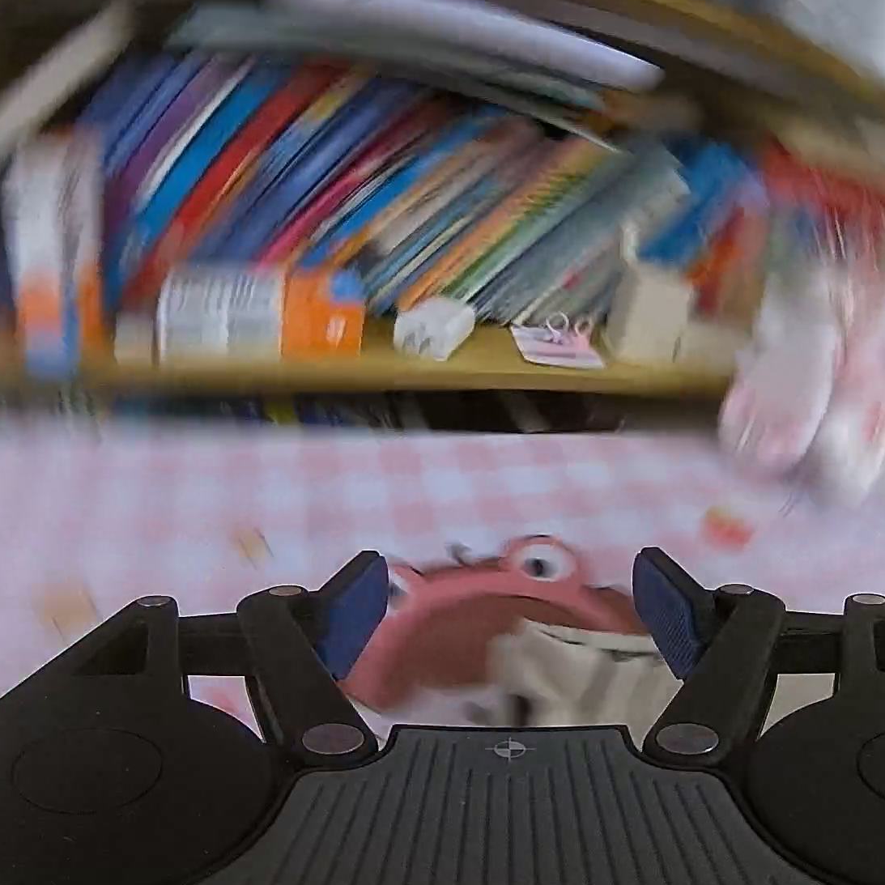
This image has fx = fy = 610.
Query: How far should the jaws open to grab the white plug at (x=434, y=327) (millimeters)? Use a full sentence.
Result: To fit around the white plug at (x=434, y=327), the fingers should spread 57mm.
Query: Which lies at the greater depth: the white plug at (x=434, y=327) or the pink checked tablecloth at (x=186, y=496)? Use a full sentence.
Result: Comparing how far the white plug at (x=434, y=327) and the pink checked tablecloth at (x=186, y=496) are from the camera, the farther is the white plug.
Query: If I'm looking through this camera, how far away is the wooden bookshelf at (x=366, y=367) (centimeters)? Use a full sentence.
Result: The wooden bookshelf at (x=366, y=367) sits 42.0cm from the camera.
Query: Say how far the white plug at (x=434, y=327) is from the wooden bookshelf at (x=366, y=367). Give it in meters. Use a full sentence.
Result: The direct distance between the white plug at (x=434, y=327) and the wooden bookshelf at (x=366, y=367) works out to 0.058m.
